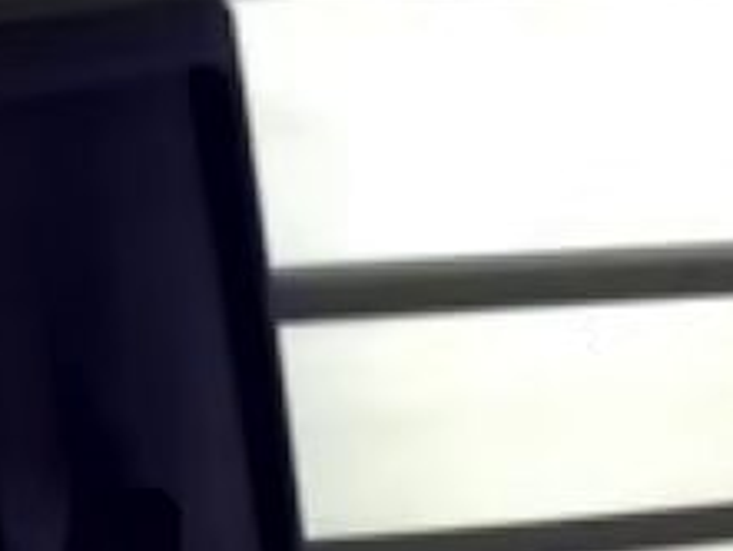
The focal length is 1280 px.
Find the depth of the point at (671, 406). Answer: 204 mm
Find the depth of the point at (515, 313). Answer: 193 mm
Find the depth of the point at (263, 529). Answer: 191 mm
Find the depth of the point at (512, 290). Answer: 194 mm
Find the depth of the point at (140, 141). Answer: 163 mm
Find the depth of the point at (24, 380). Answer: 176 mm
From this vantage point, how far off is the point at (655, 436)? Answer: 206 mm
